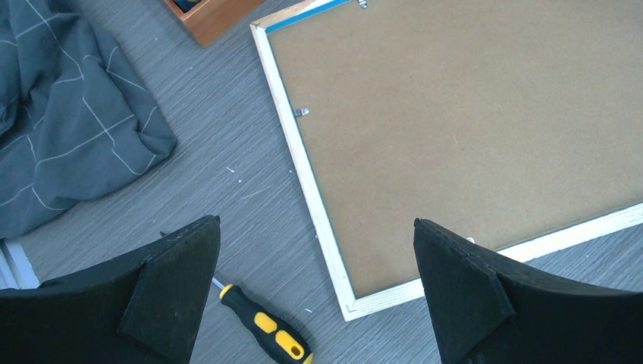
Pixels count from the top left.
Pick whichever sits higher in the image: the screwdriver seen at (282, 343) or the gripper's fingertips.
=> The gripper's fingertips
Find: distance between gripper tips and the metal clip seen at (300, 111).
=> ~22.9 centimetres
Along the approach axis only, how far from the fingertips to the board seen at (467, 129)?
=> ~16.7 centimetres
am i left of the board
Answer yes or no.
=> Yes
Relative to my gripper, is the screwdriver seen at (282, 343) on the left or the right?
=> Left
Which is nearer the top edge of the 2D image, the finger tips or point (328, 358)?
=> The finger tips
